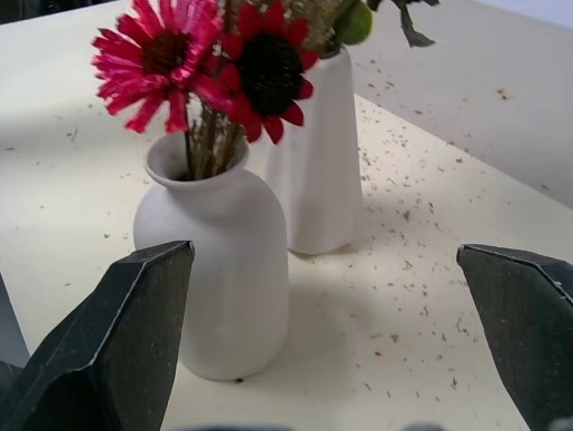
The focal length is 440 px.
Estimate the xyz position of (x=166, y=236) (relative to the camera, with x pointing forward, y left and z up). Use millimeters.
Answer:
(185, 50, -9)

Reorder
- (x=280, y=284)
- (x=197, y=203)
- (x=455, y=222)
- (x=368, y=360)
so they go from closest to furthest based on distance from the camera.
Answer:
1. (x=197, y=203)
2. (x=280, y=284)
3. (x=368, y=360)
4. (x=455, y=222)

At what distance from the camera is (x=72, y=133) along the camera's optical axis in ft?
1.48

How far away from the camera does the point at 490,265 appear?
92 millimetres

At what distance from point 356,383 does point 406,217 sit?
0.14 meters

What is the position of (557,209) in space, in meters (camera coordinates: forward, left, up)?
(0.349, -0.218, 0.005)

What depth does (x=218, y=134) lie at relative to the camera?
185 millimetres

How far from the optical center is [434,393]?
242mm

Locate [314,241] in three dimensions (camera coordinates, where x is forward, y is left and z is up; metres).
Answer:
(0.313, -0.020, -0.018)

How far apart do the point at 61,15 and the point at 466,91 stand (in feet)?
2.10

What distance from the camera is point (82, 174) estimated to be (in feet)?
1.31

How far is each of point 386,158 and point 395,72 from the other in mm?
185

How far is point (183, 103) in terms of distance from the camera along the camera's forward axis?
0.483 ft

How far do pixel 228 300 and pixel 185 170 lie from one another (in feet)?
0.20

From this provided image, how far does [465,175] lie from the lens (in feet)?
1.25

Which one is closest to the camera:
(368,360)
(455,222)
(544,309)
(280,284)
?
(544,309)

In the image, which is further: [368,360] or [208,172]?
[368,360]

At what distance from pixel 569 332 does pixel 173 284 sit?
7.3cm

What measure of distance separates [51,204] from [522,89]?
50.6cm

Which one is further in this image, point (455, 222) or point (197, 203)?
point (455, 222)

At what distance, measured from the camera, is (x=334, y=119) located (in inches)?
10.33

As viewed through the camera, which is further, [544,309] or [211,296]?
[211,296]

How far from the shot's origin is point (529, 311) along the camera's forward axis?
0.255ft
